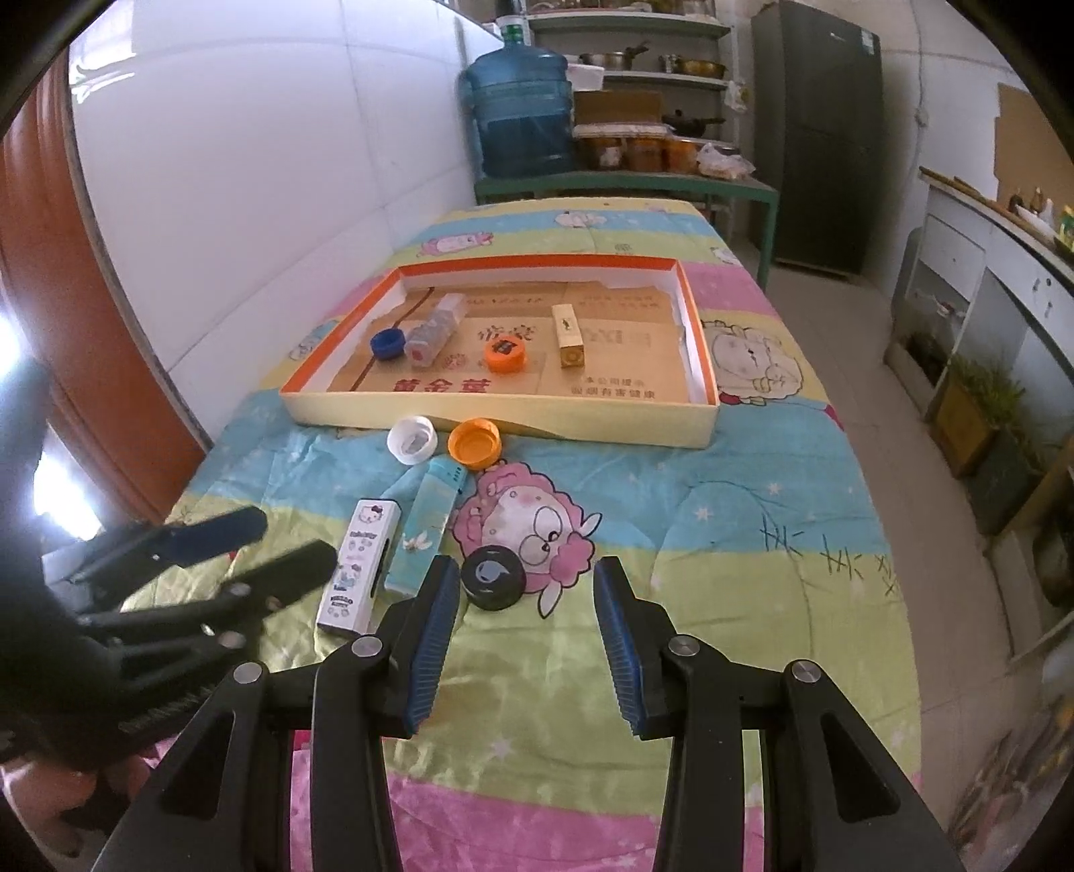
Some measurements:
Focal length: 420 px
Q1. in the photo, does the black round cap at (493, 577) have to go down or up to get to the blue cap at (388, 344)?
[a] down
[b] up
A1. [b] up

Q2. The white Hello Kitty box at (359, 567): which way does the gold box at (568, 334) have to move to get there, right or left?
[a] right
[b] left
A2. [b] left

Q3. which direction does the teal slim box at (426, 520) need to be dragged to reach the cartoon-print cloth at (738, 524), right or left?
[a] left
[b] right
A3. [b] right

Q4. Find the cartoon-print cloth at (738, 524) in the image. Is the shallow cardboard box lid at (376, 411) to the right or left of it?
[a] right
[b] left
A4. [b] left

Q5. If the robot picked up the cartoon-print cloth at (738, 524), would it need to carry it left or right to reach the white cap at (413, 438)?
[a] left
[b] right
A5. [a] left

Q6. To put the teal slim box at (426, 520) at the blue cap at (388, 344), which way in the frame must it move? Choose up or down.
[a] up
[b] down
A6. [a] up

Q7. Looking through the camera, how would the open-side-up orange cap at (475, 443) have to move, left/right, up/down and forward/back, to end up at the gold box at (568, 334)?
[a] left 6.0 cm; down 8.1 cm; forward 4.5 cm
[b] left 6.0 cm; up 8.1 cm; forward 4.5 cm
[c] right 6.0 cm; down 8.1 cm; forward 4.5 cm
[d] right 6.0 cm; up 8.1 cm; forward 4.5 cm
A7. [d] right 6.0 cm; up 8.1 cm; forward 4.5 cm

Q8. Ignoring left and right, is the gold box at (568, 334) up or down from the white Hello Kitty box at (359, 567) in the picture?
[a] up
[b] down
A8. [a] up

